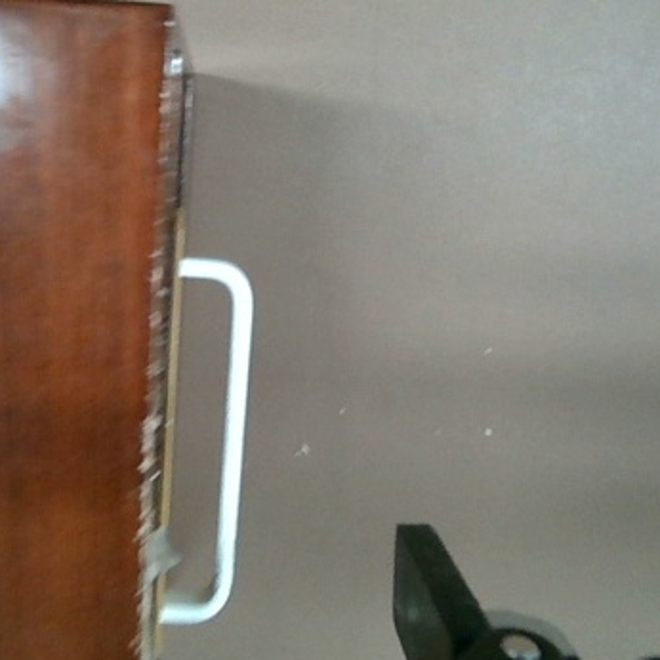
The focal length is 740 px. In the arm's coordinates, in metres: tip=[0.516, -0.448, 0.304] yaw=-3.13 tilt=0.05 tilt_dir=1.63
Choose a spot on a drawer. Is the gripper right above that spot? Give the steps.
Drawer: at (157, 390)
Where the gripper would land: (206, 311)
Error right in the picture ≈ -0.013 m
Error up in the picture ≈ 0.009 m (as if seen from straight overhead; perspective puts the point's pixel below the landing spot)
Picture right, in the arm's axes = (cos(yaw), sin(yaw)) = (cos(-3.13), sin(-3.13)) = (-1.000, -0.012)
Picture up, in the arm's axes = (-sin(yaw), cos(yaw)) = (0.012, -1.000)
Move = error right × picture right + error up × picture up = -0.013 × (-1.000, -0.012) + 0.009 × (0.012, -1.000) = (0.013, -0.009) m
Target = tip + move = (0.516, -0.448) + (0.013, -0.009) = (0.529, -0.457) m
Distance to move = √(0.013² + (-0.009)²) = 0.016 m
Lined up (within 0.02 m)? 0.016 < 0.02, so yes
